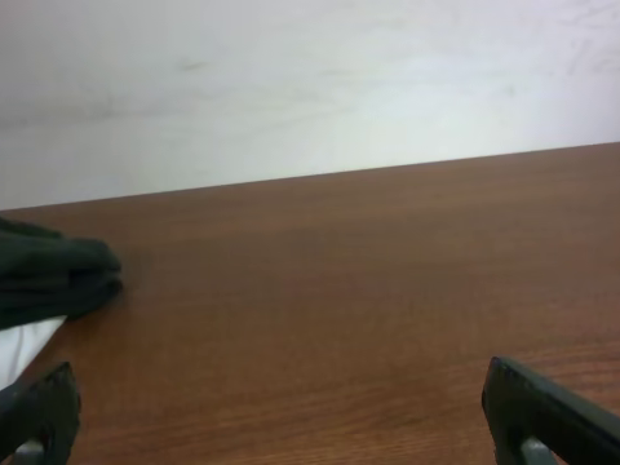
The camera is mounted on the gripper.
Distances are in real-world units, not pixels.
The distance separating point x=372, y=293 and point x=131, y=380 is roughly 8 inches.
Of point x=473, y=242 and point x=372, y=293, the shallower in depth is point x=372, y=293.
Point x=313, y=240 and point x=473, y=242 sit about 7 inches from each other.
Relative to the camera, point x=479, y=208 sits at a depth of 20 inches.
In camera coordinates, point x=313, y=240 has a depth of 18 inches.
